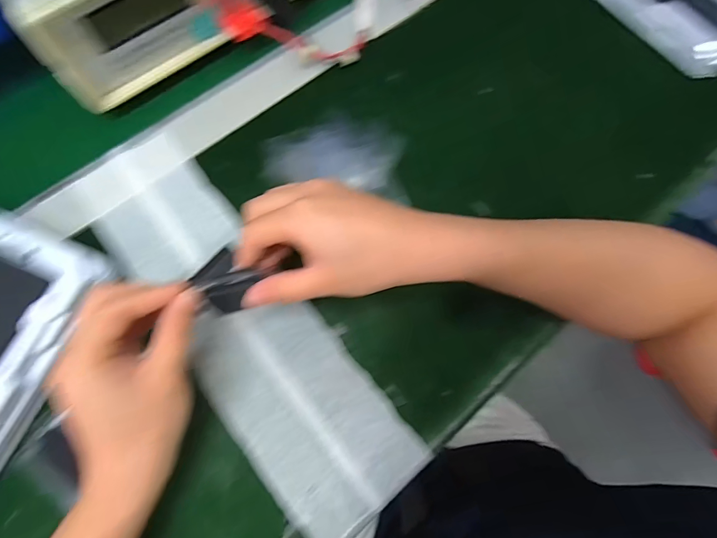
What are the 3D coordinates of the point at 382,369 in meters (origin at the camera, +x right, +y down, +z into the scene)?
(0.017, 0.072, 0.280)

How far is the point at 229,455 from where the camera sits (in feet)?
0.851

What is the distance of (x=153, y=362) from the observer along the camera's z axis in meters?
0.202

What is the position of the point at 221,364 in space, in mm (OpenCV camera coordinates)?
(-100, 69, 275)

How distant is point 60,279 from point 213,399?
13.8cm

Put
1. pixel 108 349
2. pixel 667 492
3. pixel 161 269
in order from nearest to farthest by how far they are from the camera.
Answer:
pixel 108 349
pixel 667 492
pixel 161 269

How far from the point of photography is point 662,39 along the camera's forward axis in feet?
1.238

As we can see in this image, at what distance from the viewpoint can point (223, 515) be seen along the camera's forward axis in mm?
249

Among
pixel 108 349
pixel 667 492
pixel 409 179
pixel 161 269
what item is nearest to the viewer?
pixel 108 349

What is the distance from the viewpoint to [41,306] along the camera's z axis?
9.78 inches

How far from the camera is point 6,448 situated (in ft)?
0.802

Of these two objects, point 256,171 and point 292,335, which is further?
point 256,171

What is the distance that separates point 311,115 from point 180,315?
0.700 ft

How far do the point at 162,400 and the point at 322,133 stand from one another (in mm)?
242

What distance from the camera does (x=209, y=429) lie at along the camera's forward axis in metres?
0.265

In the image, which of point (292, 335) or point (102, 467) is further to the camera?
point (292, 335)

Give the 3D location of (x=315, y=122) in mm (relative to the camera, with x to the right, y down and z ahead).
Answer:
(-39, -132, 336)

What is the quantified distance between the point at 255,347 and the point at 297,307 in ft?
0.139

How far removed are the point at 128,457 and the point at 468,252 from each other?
8.52 inches

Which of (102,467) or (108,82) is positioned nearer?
(102,467)

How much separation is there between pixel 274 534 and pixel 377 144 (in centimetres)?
29.8

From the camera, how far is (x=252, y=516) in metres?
0.249

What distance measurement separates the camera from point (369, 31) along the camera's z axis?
35.7 centimetres
